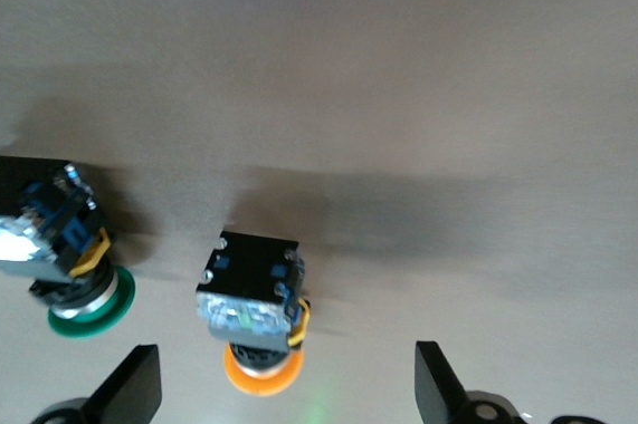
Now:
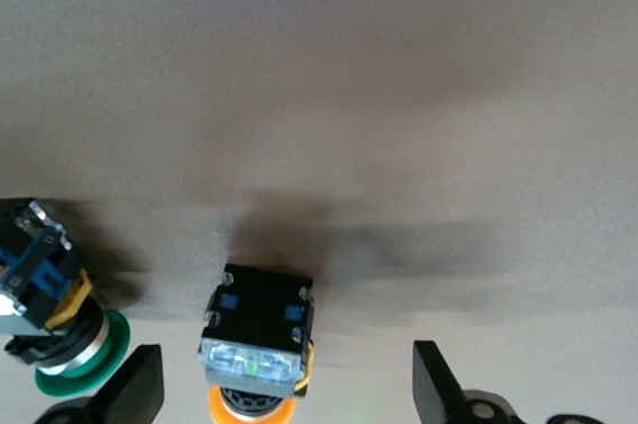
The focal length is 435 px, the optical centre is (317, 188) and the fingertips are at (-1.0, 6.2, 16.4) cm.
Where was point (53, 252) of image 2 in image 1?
[80, 210]
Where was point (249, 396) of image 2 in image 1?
[252, 351]
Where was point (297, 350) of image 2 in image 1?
[278, 302]
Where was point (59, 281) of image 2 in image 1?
[83, 236]
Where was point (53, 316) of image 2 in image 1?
[76, 266]
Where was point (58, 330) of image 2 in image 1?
[80, 279]
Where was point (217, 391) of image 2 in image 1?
[226, 346]
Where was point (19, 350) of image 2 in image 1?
[43, 292]
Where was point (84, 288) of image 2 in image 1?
[103, 244]
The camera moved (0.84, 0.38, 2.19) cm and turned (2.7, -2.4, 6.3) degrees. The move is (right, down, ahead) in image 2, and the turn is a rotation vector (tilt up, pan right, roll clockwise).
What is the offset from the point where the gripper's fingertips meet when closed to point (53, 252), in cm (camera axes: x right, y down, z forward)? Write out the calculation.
Match in image 1: (80, 210)
Lens distortion: small
Corrected for the turn = (80, 210) rotated by (-2.7, 2.4, -6.3) degrees = (107, 254)
Parallax in x = 107 - 53 = 54 px
Pixels from centre = 107 - 317 = -210 px
Depth = (focal length * move right - pixels from centre * move ahead) / parallax = (435 * 0.84 - (-210) * 2.19) / 54 = (365.4 - (-459.9)) / 54 = 825.3 / 54 = 15.3 cm
Right of the camera = (x - centre x) * depth / focal length = (53 - 317) * 15.3 / 435 = -9.3 cm
Down from the camera = (y - centre y) * depth / focal length = (252 - 188) * 15.3 / 435 = 2.3 cm
From the fingertips = (right, down, depth) - fingertips = (-9.3, 2.3, 15.3) - (-1.0, 6.2, 16.4) = (-8.3, -3.9, -1.1) cm
Would the fingertips close on that exact spot? no
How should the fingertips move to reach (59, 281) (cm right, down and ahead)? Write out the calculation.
Match in image 1: (83, 236)
Lens distortion: small
Corrected for the turn = (83, 236) rotated by (-2.7, 2.4, -6.3) degrees = (112, 280)
Parallax in x = 112 - 59 = 53 px
Pixels from centre = 112 - 317 = -205 px
Depth = (focal length * move right - pixels from centre * move ahead) / parallax = (435 * 0.84 - (-205) * 2.19) / 53 = (365.4 - (-448.95)) / 53 = 814.35 / 53 = 15.4 cm
Right of the camera = (x - centre x) * depth / focal length = (59 - 317) * 15.4 / 435 = -9.1 cm
Down from the camera = (y - centre y) * depth / focal length = (281 - 188) * 15.4 / 435 = 3.3 cm
From the fingertips = (right, down, depth) - fingertips = (-9.1, 3.3, 15.4) - (-1.0, 6.2, 16.4) = (-8.1, -2.9, -1.0) cm
Would the fingertips close on that exact spot? no
